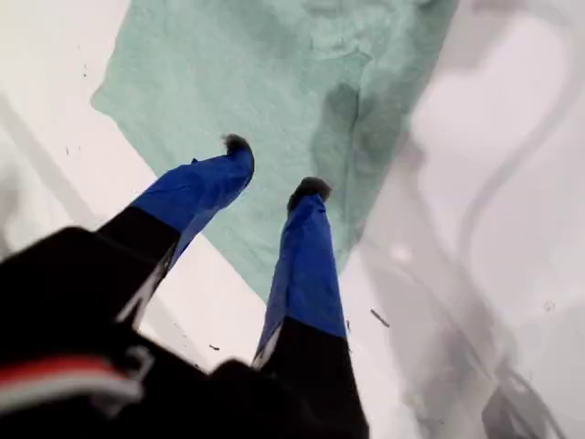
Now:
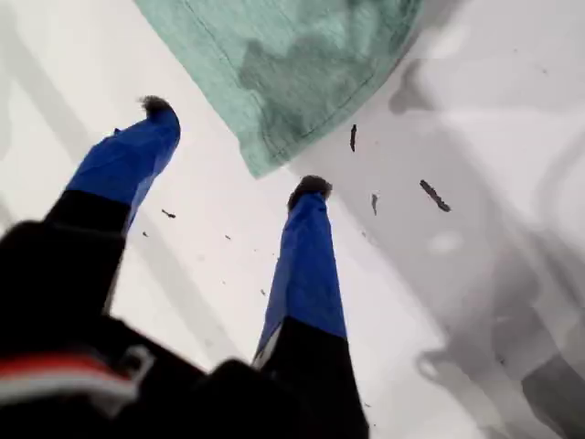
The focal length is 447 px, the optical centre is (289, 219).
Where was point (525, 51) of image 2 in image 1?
[409, 241]
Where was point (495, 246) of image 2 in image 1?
[418, 343]
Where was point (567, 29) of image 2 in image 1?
[425, 231]
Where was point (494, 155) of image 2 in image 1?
[406, 291]
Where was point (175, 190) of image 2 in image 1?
[215, 327]
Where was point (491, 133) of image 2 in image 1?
[402, 280]
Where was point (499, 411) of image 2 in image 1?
out of view
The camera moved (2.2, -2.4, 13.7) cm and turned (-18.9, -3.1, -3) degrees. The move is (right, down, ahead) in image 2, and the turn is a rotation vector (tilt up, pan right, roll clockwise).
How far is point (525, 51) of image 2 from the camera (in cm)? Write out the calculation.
Match in image 1: (409, 241)
Lens distortion: small
With the camera's turn undone = (409, 241) rotated by (18.9, 3.1, 3) degrees = (443, 97)
Disparity in x = 443 - 525 = -82 px
Pixels from centre = 443 - 289 = 154 px
Depth = (focal length × move right - pixels from centre × move ahead) / disparity = (447 × 2.2 - 154 × 13.7) / (-82) = (983.4 - 2109.8) / (-82) = -1126.4 / (-82) = 13.7 cm
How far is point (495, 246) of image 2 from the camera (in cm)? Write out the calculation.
Match in image 1: (418, 343)
Lens distortion: small
With the camera's turn undone = (418, 343) rotated by (18.9, 3.1, 3) degrees = (437, 200)
Disparity in x = 437 - 495 = -58 px
Pixels from centre = 437 - 289 = 148 px
Depth = (focal length × move right - pixels from centre × move ahead) / disparity = (447 × 2.2 - 148 × 13.7) / (-58) = (983.4 - 2027.6) / (-58) = -1044.2 / (-58) = 18.0 cm
